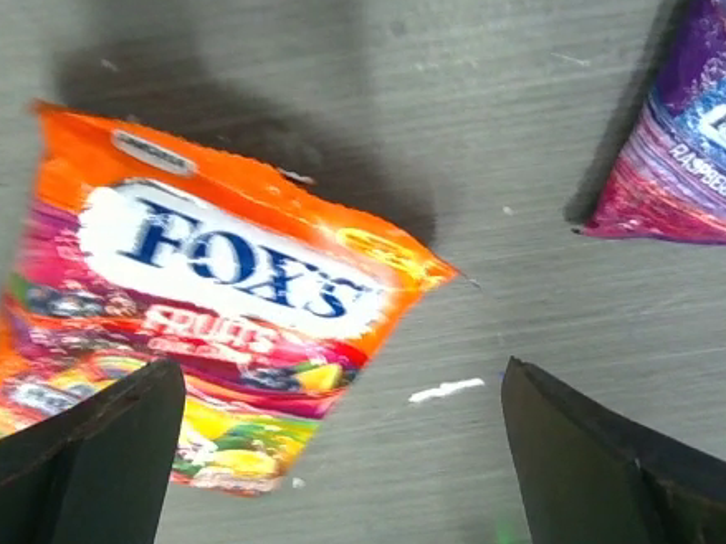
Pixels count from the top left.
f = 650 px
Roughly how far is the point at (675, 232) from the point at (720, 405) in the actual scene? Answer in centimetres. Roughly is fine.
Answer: 14 cm
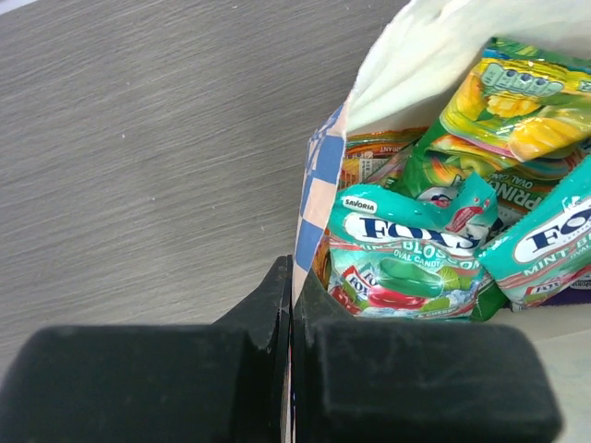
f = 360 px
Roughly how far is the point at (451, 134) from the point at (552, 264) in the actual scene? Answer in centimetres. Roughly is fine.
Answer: 12 cm
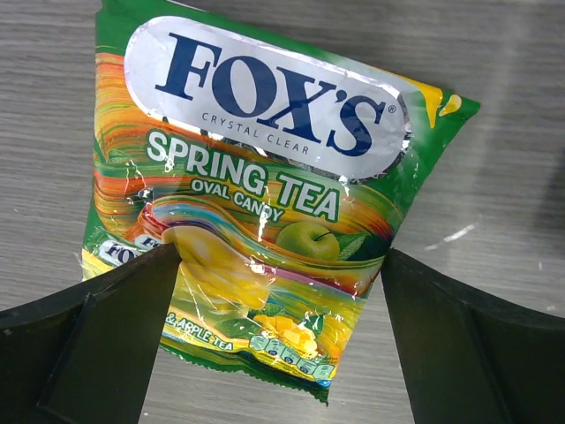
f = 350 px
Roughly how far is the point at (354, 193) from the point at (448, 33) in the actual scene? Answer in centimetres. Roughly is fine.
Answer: 7 cm
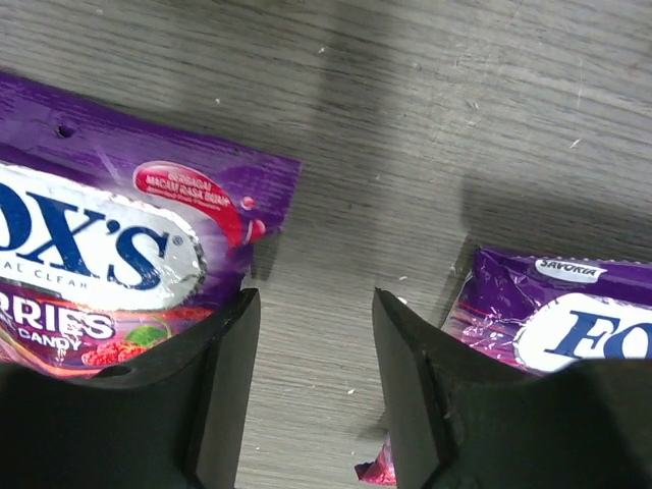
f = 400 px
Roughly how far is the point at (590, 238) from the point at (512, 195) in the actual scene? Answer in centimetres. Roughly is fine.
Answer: 4 cm
